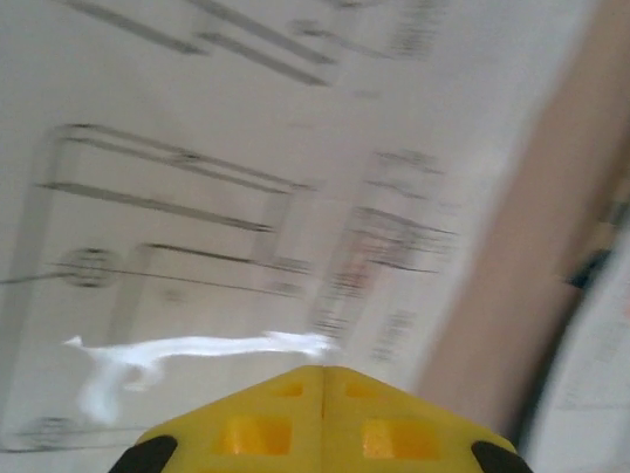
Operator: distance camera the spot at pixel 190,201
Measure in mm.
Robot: Approximately 95 mm.
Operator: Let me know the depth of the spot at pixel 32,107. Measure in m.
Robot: Depth: 0.077 m.
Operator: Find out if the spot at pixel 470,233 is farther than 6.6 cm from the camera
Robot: yes
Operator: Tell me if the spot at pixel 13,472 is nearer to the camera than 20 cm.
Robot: yes
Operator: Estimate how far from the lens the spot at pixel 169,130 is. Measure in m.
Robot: Around 0.088 m.
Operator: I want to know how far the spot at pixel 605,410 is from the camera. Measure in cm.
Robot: About 23.6 cm.
